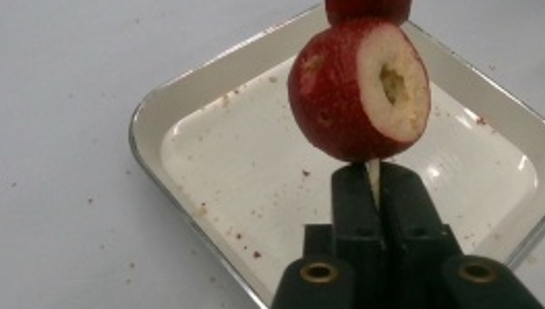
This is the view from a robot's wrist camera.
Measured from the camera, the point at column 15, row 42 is 242 mm away.
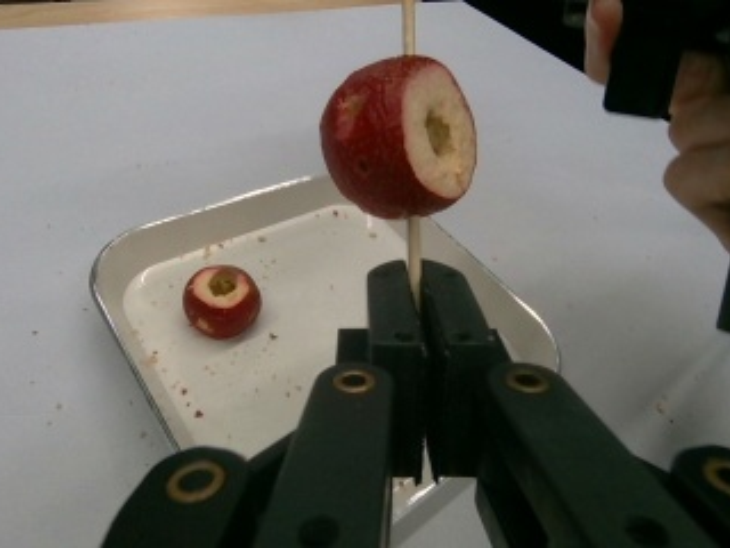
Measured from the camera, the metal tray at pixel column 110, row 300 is 187 mm away.
